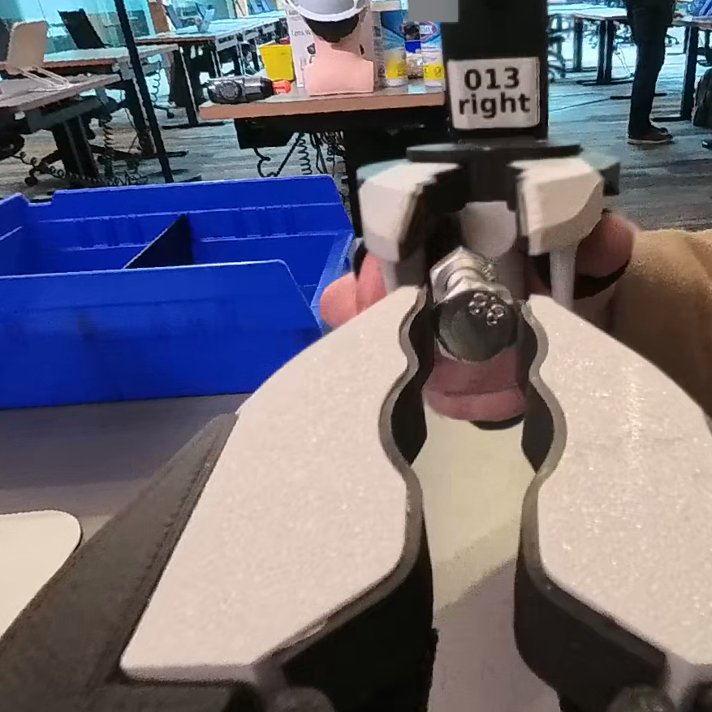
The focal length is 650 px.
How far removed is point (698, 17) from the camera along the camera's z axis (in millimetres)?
3737

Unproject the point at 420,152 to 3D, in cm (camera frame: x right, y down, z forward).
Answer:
(2.8, -8.0, 25.5)

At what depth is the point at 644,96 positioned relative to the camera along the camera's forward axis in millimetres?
4194

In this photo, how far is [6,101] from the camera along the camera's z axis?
296.0cm

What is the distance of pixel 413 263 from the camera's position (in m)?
0.22

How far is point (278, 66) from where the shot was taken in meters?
2.13

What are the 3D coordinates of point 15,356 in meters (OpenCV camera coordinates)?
(-0.214, -0.001, 0.482)

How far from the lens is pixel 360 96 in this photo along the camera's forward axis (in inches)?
65.89

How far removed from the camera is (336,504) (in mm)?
81

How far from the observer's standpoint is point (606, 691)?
6.5 cm

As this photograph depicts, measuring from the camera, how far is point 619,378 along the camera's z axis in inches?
3.72

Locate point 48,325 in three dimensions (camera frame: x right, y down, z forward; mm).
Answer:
(-188, -20, 464)
